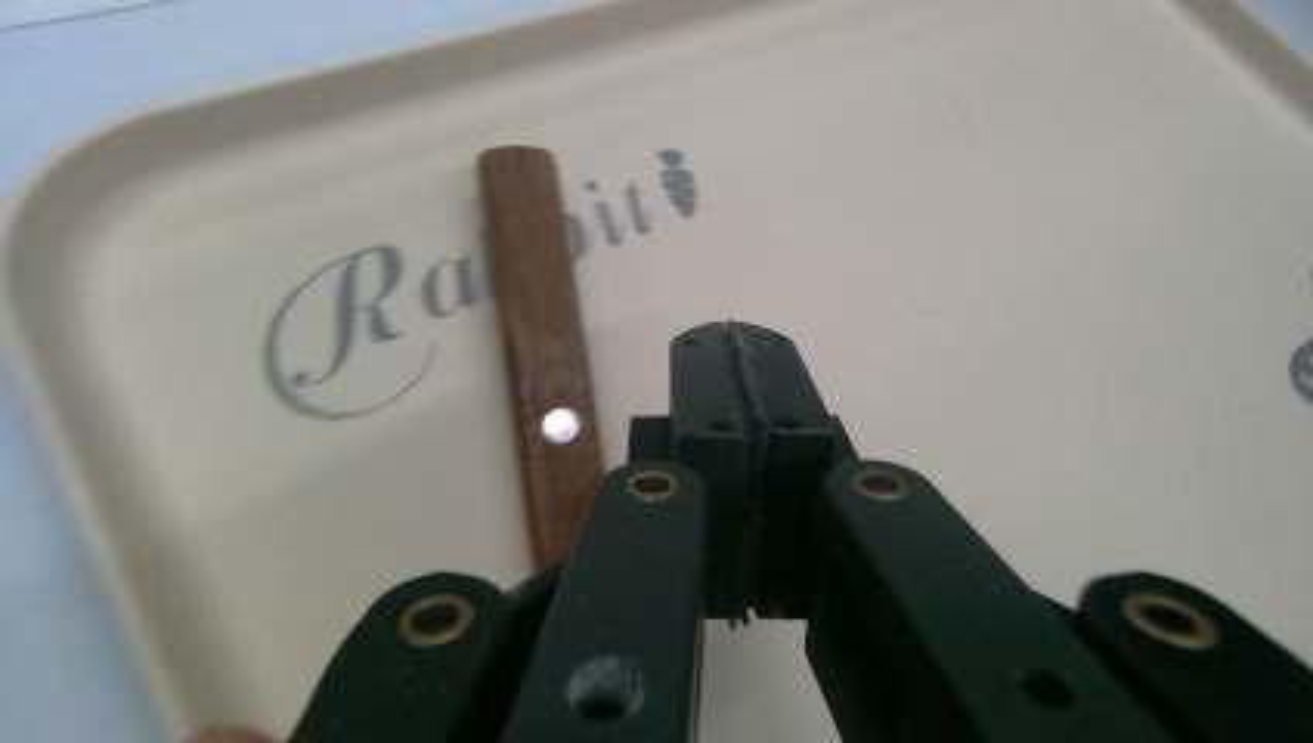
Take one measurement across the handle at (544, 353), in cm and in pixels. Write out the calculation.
Real span ≈ 1.4 cm
Endpoints: (505, 359), (582, 348)
Apparent span = √((582 - 505)² + (359 - 348)²) = 78 px
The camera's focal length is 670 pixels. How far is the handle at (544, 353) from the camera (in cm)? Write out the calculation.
Distance from the camera = focal length × real span / apparent span = 670 × 1.4 / 78 = 12.0 cm
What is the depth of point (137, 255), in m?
0.121
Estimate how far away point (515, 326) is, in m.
0.127
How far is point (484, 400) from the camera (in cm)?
12.6
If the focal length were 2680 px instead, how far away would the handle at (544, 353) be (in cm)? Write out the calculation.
Distance from the camera = focal length × real span / apparent span = 2680 × 1.4 / 78 = 48.1 cm
